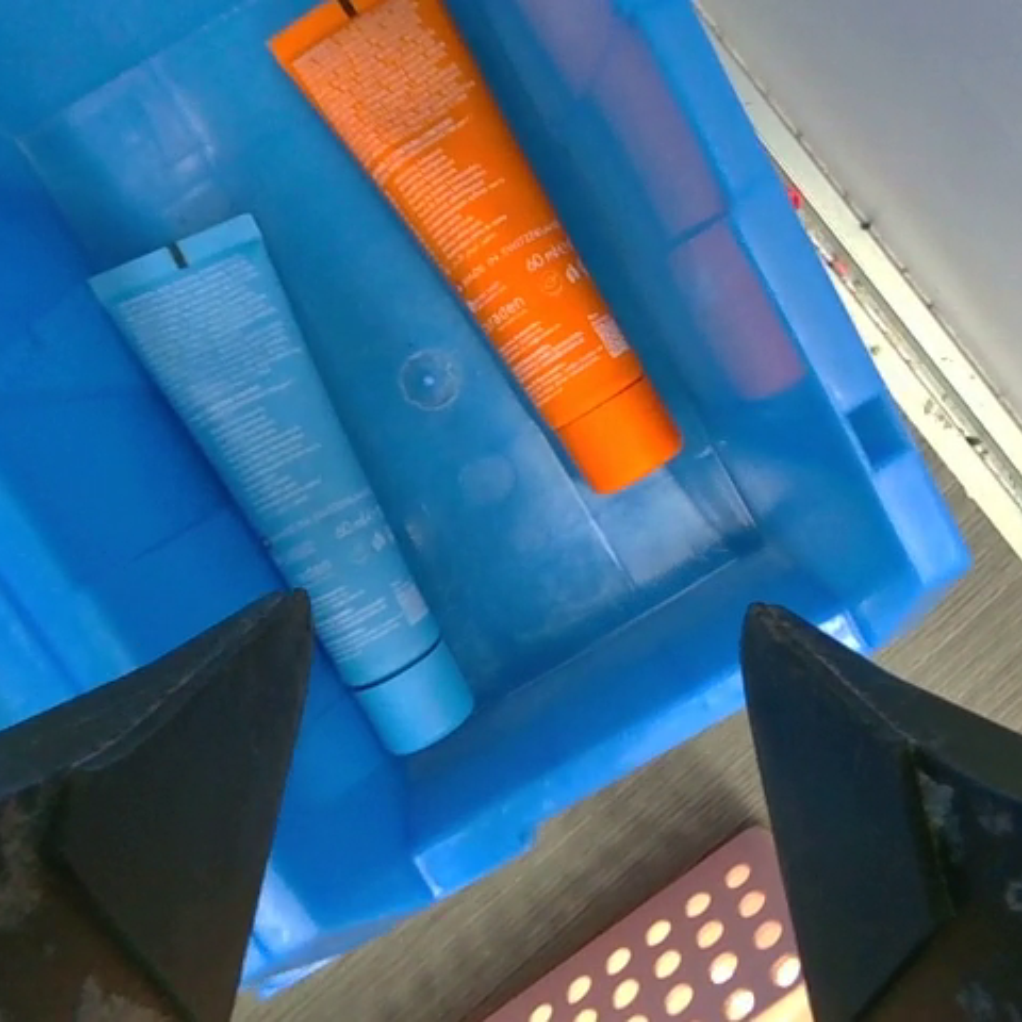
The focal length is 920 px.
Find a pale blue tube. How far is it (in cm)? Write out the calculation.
Pixel: (196, 299)
Endpoints: (169, 247), (402, 752)
Apparent size = √((402 - 169)² + (752 - 247)²) = 556 px
Physical size ≈ 14.9 cm
Depth = focal length × physical size / apparent size = 920 × 14.9 / 556 = 24.7 cm
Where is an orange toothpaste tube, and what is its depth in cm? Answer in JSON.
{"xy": [377, 62], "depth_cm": 23.9}
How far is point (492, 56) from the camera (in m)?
0.24
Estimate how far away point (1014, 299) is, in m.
0.26
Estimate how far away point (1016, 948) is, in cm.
6.4
